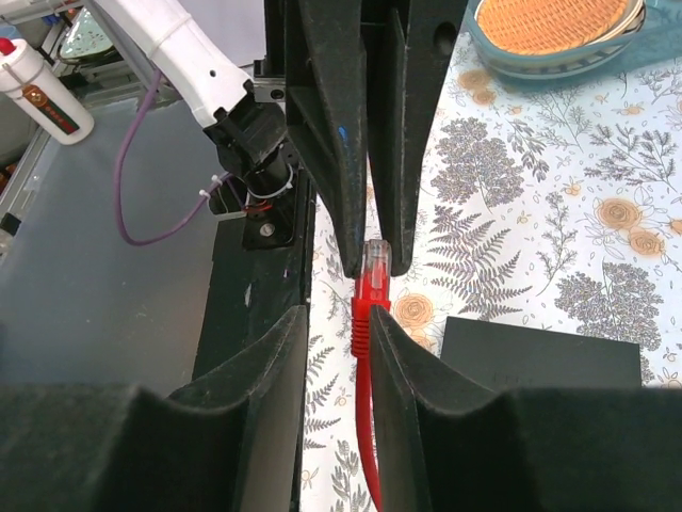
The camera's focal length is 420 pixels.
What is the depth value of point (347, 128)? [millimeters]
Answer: 136 mm
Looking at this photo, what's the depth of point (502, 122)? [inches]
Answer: 21.2 in
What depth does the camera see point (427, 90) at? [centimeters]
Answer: 13.6 cm
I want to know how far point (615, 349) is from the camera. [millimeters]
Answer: 348 mm
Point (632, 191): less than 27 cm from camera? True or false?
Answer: False
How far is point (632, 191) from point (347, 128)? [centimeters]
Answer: 43.8 cm
